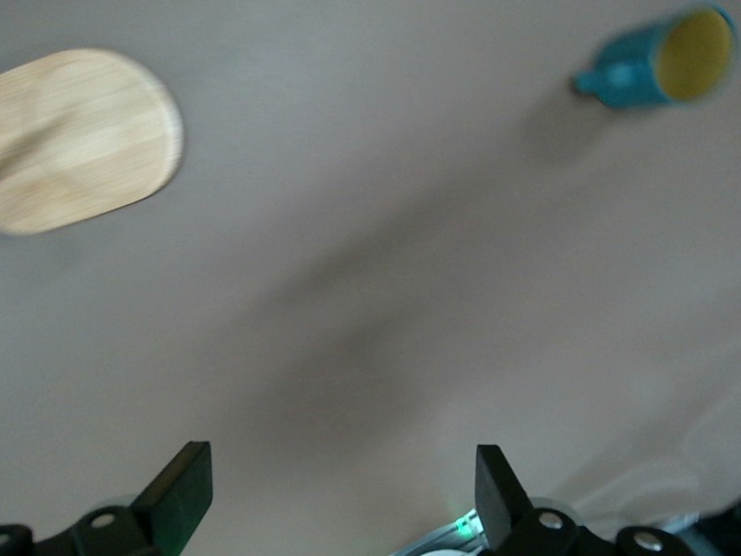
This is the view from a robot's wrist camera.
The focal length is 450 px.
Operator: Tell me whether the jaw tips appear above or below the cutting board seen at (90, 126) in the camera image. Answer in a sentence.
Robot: In the camera image, the jaw tips are below the cutting board seen at (90, 126).
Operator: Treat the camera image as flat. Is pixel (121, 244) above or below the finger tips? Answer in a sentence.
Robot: Pixel (121, 244) appears above the finger tips in the camera image.
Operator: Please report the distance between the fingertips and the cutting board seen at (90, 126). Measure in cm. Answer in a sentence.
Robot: That's about 40.4cm.
